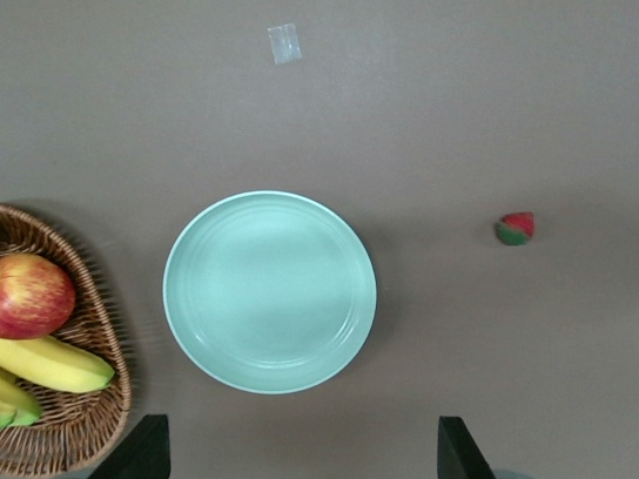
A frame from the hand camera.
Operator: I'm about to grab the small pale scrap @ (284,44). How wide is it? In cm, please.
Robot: 2.6 cm
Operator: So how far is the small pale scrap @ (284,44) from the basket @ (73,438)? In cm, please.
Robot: 44.0 cm
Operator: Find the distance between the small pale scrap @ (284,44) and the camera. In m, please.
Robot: 0.397 m
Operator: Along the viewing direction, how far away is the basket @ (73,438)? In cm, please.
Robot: 46.3 cm
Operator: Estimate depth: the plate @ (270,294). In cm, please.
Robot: 44.4 cm
